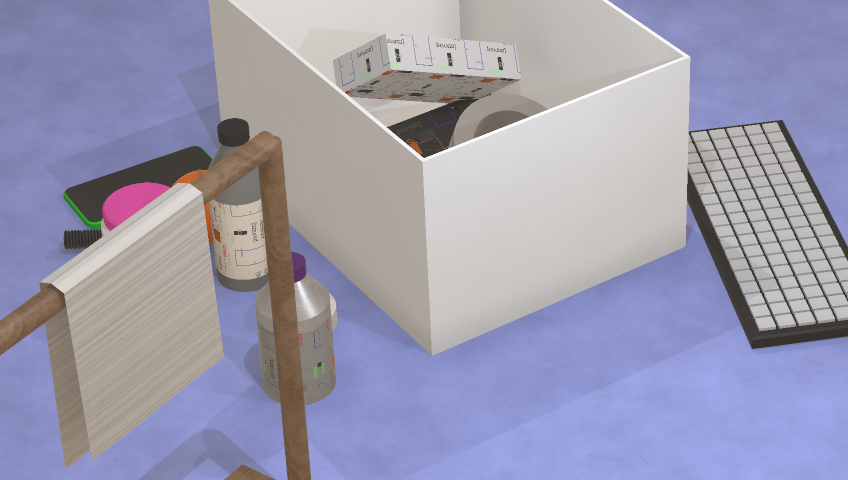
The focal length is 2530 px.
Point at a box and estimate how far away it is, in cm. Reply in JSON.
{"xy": [426, 69], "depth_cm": 251.1}
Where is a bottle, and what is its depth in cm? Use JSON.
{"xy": [238, 219], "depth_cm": 242.3}
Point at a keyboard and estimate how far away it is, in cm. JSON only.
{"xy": [769, 233], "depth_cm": 248.9}
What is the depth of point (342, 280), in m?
2.483
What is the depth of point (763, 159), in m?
2.595
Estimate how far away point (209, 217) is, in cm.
249.9
